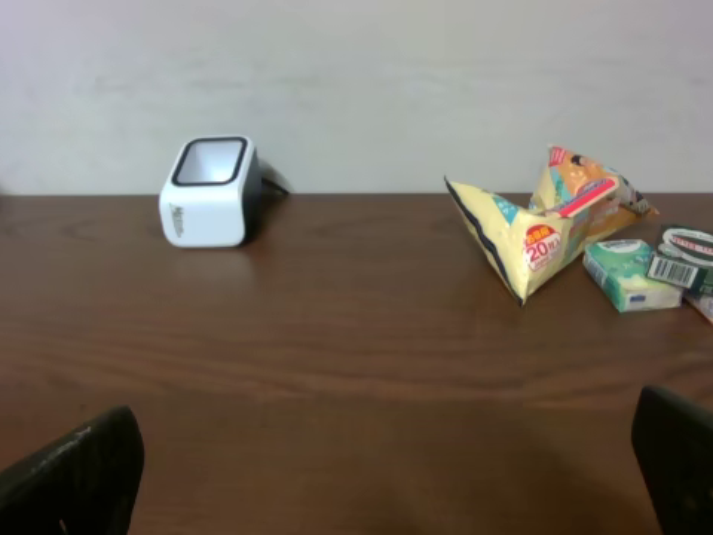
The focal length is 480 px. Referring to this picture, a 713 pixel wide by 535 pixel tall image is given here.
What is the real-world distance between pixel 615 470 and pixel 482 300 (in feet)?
0.570

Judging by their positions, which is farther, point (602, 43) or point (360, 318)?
point (602, 43)

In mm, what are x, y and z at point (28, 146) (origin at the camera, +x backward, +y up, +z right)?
(-647, 160, -431)

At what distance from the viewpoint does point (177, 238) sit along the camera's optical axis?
19.84 inches

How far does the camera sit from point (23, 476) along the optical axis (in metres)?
0.070

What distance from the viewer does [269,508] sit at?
26.5 cm

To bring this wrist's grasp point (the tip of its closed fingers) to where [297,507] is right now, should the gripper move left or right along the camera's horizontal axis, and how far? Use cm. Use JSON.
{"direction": "left", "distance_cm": 3.6}

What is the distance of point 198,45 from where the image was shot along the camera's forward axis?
54.7cm

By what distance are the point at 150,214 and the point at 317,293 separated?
294 mm

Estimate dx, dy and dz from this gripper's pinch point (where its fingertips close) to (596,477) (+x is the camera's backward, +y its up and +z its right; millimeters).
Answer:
(-168, -83, 130)

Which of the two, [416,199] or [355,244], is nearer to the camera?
[355,244]

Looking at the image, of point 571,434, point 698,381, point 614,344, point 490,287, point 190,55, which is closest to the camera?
point 571,434

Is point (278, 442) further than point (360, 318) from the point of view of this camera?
No

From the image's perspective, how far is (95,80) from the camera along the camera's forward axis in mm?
587

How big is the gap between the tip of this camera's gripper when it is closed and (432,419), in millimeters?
226

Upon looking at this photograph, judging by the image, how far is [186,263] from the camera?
19.71 inches

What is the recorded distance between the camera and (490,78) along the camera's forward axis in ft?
1.700

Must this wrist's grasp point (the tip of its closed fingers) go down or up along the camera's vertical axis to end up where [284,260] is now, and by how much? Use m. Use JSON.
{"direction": "up", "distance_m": 0.041}

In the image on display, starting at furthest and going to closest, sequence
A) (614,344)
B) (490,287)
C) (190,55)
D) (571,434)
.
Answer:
1. (190,55)
2. (490,287)
3. (614,344)
4. (571,434)

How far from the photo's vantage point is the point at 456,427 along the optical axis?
0.301m

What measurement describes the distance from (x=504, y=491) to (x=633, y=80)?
45.5 cm

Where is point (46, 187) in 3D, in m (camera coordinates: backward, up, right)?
(-0.677, 0.110, -0.427)

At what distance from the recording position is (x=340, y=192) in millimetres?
617

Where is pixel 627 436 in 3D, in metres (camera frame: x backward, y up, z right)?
(-0.284, -0.102, 0.164)

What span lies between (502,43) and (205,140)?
0.338 metres

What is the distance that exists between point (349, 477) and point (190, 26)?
1.645 feet

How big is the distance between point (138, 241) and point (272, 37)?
10.63 inches
